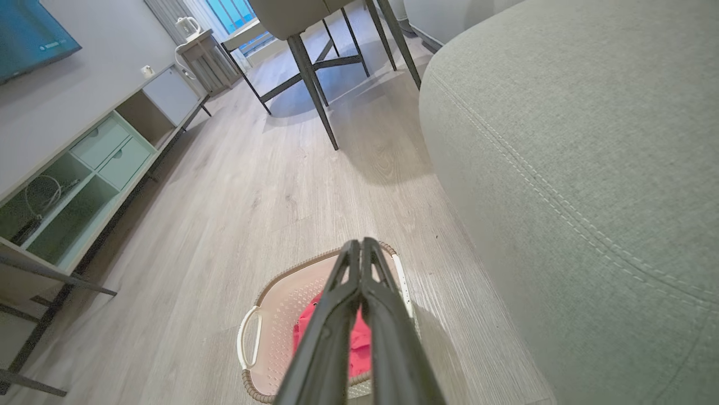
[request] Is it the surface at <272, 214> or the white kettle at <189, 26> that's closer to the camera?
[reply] Looks like the surface at <272, 214>.
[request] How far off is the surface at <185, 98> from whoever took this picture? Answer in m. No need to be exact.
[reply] Somewhere near 2.29 metres.
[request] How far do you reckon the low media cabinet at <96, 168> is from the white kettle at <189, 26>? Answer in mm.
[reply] I'd say 2272 millimetres.
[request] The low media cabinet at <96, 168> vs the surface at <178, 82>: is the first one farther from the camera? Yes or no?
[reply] No.
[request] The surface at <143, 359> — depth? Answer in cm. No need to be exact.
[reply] The surface at <143, 359> sits about 79 centimetres away.
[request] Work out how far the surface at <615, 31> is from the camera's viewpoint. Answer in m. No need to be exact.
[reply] Looks like 0.25 metres.
